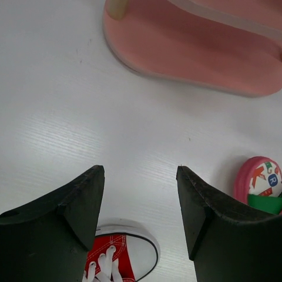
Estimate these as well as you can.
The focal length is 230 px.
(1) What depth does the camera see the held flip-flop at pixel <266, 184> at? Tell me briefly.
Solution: 39.1cm from the camera.
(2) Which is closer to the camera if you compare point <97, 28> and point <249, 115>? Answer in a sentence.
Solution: The closer one is point <97, 28>.
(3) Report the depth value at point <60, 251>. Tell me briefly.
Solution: Estimated at 8.0cm.
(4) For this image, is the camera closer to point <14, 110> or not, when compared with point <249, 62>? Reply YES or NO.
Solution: YES
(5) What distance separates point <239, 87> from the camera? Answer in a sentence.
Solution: Its depth is about 43.2cm.
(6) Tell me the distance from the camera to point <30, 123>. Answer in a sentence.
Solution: It's about 35.0cm away.
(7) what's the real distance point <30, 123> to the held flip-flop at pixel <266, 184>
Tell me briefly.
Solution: ~40.0cm
